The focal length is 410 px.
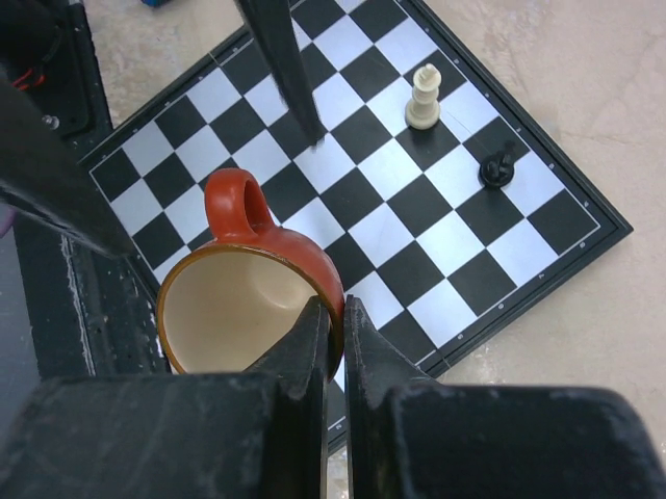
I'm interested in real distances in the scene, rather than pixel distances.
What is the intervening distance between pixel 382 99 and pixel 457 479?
0.317 metres

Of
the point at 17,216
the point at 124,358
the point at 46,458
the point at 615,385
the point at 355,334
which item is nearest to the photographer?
the point at 46,458

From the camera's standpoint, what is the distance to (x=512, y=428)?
0.031 m

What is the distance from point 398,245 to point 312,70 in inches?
6.19

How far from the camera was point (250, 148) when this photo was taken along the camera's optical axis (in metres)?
0.326

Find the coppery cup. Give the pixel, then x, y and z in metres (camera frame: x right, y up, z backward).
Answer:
(234, 313), at (-0.042, -0.022, -0.160)

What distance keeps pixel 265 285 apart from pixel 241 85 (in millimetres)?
234

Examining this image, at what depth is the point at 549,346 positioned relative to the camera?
29.7 centimetres

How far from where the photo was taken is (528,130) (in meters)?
0.297

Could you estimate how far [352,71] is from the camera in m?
0.321

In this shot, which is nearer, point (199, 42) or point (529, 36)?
point (529, 36)

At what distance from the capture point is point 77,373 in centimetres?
33.9

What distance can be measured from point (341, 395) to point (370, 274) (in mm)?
90

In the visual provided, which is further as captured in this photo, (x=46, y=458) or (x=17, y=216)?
(x=17, y=216)

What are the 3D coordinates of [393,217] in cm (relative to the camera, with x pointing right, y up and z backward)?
(3.9, 2.8, -30.3)

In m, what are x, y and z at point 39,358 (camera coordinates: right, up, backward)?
(-0.259, -0.088, -0.346)

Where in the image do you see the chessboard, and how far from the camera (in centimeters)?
(416, 239), 29.9 centimeters

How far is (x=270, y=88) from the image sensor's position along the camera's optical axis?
329 millimetres

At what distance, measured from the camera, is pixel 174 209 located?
0.329 metres
